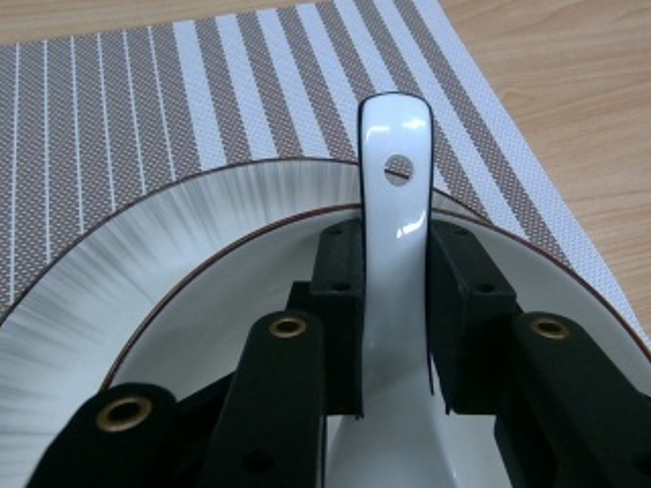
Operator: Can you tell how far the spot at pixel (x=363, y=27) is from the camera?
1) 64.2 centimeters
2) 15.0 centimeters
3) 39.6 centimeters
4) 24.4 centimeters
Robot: 4
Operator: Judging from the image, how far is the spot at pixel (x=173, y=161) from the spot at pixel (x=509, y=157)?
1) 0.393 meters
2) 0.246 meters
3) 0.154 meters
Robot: 3
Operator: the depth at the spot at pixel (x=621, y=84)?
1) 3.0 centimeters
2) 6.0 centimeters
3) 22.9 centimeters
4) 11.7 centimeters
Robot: 3
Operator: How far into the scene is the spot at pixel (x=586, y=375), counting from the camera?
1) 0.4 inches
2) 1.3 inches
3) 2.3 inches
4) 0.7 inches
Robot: 3
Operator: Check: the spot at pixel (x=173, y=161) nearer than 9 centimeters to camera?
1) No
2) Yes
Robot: 1
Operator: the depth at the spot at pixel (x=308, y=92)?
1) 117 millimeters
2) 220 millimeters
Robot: 2
